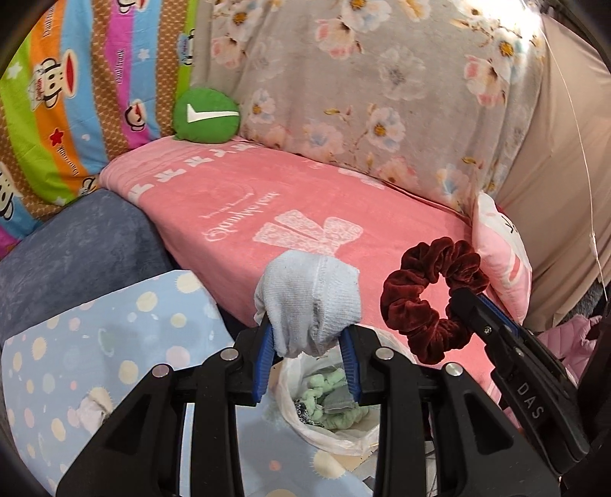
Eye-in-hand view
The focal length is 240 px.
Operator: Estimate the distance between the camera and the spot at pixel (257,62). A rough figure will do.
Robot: about 80 centimeters
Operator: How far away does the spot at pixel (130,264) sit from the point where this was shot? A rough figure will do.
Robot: about 61 centimeters
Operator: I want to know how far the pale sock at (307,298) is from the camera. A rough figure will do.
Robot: about 10 centimeters
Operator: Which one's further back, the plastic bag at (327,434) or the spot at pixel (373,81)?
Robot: the spot at pixel (373,81)
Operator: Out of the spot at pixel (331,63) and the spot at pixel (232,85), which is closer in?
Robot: the spot at pixel (331,63)
